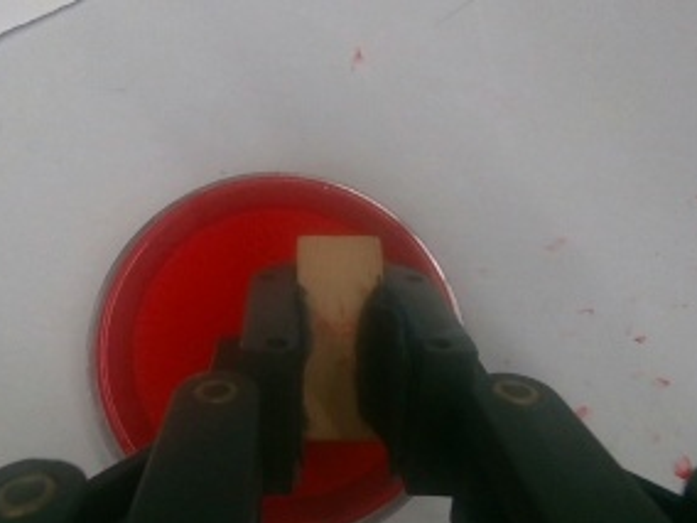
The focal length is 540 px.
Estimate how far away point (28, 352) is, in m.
0.12
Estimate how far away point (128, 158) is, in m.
0.14
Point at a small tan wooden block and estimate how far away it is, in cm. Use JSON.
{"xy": [337, 261], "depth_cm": 9.6}
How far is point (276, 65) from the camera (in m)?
0.14
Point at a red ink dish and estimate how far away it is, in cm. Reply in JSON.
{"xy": [224, 232], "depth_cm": 11.8}
